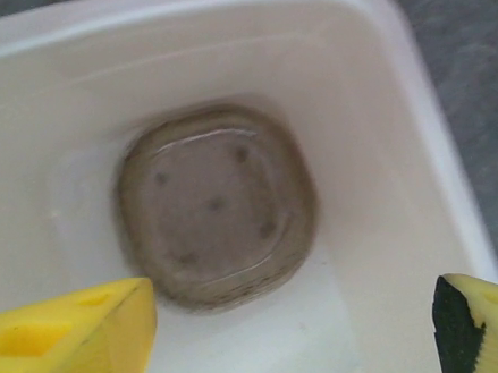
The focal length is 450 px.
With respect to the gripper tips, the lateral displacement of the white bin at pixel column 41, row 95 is 12.2 cm to the left.
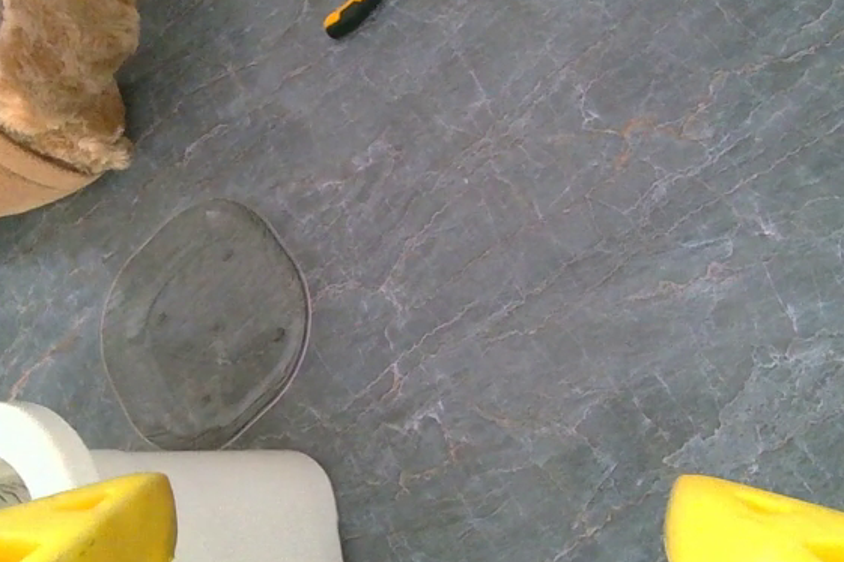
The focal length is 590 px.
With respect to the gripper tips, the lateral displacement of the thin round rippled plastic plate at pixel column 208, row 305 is 13.3 cm to the left.
